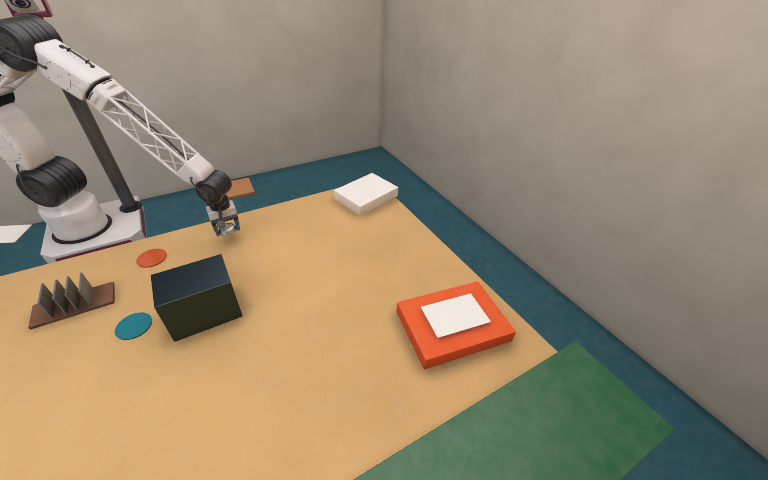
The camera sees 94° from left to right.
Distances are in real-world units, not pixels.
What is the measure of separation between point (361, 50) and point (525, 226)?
203.7cm

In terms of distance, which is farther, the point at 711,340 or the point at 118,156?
the point at 118,156

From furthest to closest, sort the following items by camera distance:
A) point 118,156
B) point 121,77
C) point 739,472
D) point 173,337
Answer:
point 118,156, point 121,77, point 739,472, point 173,337

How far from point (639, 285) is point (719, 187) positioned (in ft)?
1.94

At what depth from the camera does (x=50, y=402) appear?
0.93m

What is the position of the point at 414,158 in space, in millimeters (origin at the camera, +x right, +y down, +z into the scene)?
(279, -745, 3294)

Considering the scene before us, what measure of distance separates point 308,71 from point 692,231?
2.77 meters

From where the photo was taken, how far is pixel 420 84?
113.75 inches

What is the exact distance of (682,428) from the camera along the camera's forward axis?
1.66m

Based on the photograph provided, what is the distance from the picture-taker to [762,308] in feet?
4.65

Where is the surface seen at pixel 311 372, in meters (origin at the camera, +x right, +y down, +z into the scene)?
(-0.204, 0.372, 1.013)

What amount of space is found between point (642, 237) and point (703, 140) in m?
0.49

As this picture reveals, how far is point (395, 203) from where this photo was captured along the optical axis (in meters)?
1.67

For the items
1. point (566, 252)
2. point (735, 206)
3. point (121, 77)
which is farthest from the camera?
point (121, 77)

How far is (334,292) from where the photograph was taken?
124.3 centimetres

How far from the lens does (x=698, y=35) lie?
1.34 metres

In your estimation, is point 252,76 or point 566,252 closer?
point 566,252

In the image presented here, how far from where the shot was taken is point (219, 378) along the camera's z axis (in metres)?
0.99

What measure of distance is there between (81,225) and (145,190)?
162.1 centimetres

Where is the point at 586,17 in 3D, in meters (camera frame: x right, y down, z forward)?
(0.932, -1.024, 1.660)

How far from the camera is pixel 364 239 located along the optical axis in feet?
4.81

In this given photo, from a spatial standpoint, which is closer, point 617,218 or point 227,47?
point 617,218

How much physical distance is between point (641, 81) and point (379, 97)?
231.6 centimetres
